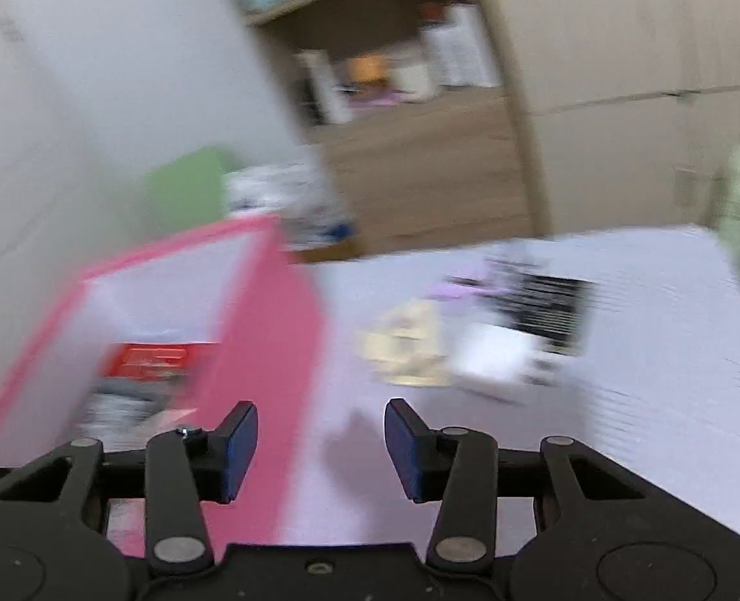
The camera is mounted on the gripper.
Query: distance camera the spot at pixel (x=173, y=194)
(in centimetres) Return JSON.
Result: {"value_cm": 153.6}
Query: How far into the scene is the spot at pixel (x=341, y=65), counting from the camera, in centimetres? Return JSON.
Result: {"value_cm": 110.6}
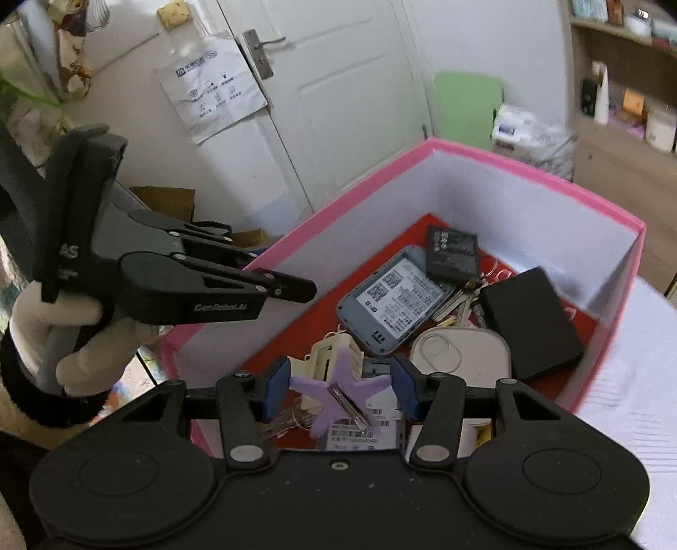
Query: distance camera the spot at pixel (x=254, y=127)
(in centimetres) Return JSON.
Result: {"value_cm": 97.2}
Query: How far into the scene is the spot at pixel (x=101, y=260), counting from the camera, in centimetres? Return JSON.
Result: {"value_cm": 11.4}
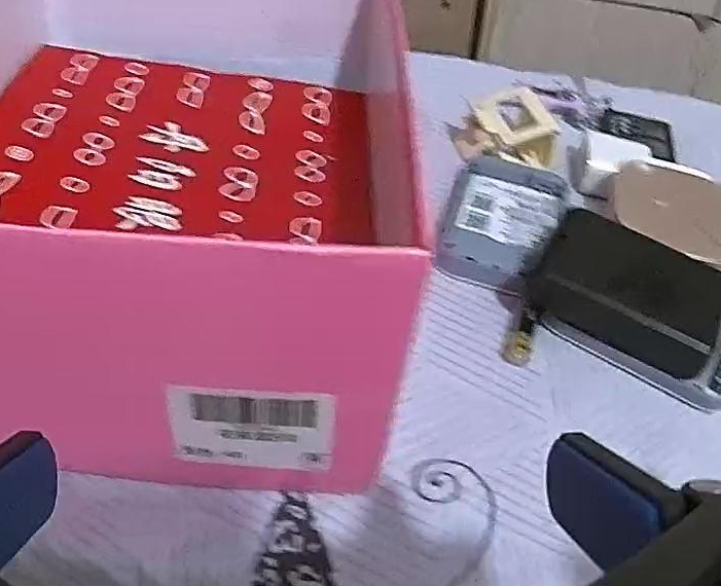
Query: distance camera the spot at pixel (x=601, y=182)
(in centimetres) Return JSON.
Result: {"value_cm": 40.5}
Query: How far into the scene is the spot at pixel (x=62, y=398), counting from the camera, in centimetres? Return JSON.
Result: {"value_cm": 22.1}
